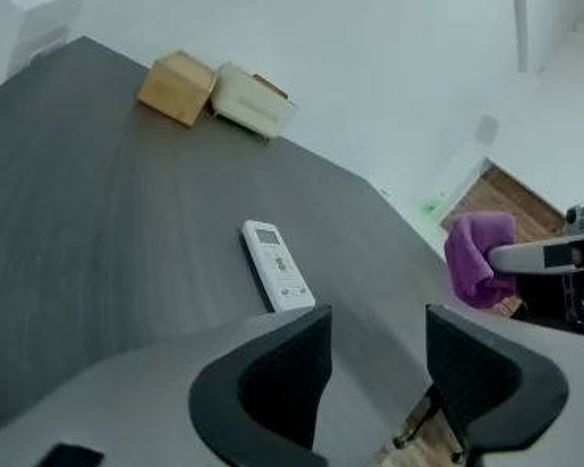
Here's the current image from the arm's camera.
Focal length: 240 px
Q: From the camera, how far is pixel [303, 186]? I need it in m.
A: about 0.585 m
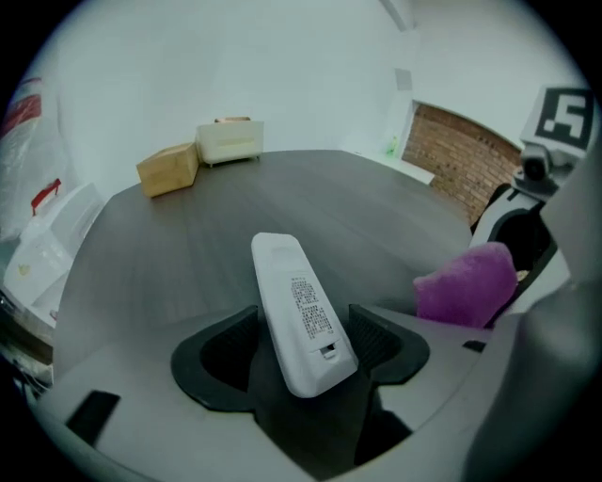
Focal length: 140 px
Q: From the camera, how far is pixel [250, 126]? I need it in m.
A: about 0.352 m
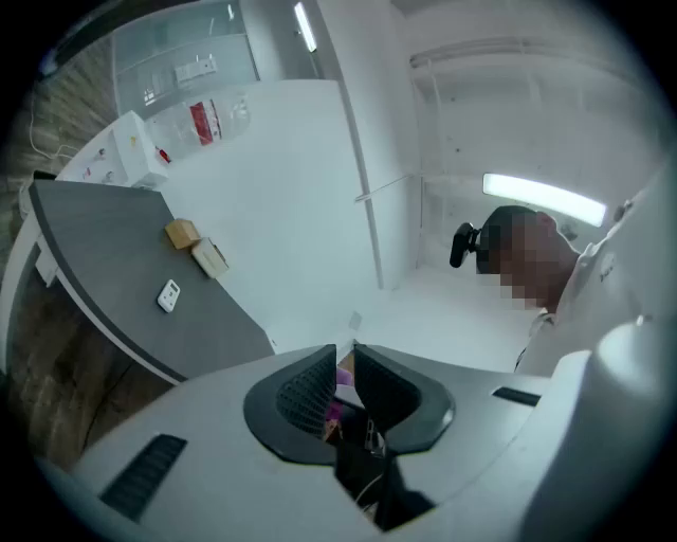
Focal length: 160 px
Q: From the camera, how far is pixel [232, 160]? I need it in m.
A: about 0.688 m
